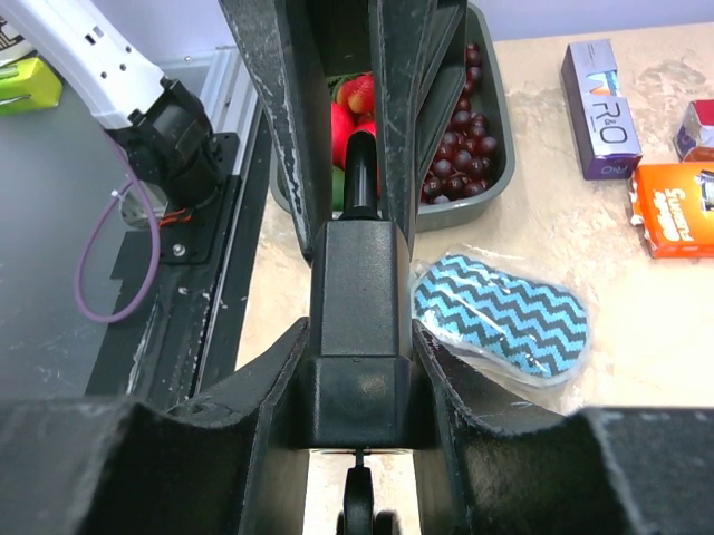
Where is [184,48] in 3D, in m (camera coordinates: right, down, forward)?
(-0.287, -0.358, 0.688)

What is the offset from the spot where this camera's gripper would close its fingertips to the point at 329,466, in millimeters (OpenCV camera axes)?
(-30, 149, 231)

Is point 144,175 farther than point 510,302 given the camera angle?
Yes

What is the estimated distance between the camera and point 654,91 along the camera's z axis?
0.533 metres

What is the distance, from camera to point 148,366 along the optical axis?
443 mm

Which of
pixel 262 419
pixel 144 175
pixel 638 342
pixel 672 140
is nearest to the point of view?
pixel 262 419

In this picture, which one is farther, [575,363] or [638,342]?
[638,342]

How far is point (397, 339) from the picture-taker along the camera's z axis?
3.36 inches

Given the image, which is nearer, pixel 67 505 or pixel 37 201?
pixel 67 505

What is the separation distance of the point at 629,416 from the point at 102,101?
461mm

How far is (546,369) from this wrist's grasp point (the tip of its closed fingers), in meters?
0.245

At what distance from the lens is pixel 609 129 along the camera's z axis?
46.2cm

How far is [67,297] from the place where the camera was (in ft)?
1.626

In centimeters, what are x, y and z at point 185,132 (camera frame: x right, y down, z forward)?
(-18.0, -14.2, 43.5)

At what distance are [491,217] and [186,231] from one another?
347 mm

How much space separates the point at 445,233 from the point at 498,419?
1.382ft

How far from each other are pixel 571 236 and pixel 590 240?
0.061 feet

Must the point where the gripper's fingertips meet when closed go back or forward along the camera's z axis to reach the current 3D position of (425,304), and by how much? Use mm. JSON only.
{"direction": "forward", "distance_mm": 227}

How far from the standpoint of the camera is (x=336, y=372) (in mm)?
82

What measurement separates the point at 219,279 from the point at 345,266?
426 mm

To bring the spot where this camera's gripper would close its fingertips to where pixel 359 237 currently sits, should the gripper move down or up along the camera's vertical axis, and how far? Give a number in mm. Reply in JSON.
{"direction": "up", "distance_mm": 26}

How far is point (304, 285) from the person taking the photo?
18.46 inches

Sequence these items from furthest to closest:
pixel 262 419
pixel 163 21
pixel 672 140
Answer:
pixel 163 21
pixel 672 140
pixel 262 419

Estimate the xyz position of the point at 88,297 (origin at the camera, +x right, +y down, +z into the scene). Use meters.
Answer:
(-0.313, 0.026, 0.491)

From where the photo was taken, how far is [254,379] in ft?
0.299

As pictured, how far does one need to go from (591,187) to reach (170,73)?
2.051ft

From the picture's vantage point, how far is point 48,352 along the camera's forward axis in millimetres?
463
